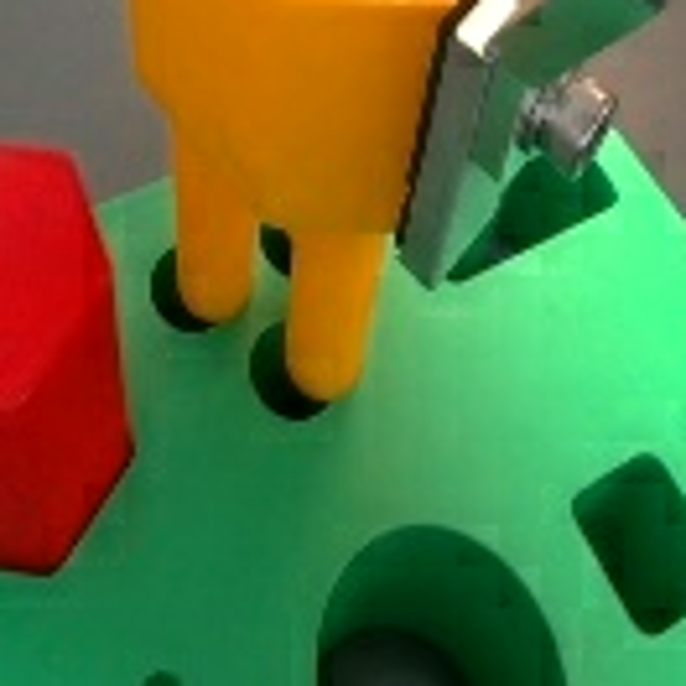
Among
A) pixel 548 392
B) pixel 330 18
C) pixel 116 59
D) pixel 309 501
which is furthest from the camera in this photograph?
pixel 116 59

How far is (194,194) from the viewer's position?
0.588ft

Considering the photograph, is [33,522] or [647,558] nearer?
[33,522]

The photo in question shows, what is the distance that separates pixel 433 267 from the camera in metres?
0.144

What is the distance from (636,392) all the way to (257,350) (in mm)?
95

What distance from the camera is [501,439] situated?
20.5 cm

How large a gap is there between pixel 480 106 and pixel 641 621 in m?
0.146

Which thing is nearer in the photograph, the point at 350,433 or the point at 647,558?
the point at 350,433

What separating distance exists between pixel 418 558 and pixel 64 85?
7.65 inches

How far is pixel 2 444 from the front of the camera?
14.2 cm

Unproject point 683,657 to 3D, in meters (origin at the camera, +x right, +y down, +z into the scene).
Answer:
(0.071, 0.050, 0.189)

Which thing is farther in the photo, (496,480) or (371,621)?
(371,621)

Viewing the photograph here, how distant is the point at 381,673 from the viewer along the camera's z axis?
0.224 meters

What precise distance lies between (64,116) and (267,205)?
0.176 metres

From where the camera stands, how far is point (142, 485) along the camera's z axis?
185 millimetres

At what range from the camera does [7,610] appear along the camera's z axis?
168 millimetres

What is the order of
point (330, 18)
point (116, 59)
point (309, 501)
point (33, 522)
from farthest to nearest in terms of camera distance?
point (116, 59) > point (309, 501) > point (33, 522) > point (330, 18)

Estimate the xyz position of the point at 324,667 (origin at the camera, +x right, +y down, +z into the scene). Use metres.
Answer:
(-0.005, 0.062, 0.216)

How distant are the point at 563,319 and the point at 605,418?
0.023m

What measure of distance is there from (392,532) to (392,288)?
5.1 centimetres

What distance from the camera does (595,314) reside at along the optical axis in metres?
0.225

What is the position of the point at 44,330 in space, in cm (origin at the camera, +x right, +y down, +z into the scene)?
(-5.3, -0.2, 14.1)

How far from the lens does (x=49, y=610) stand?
0.170m
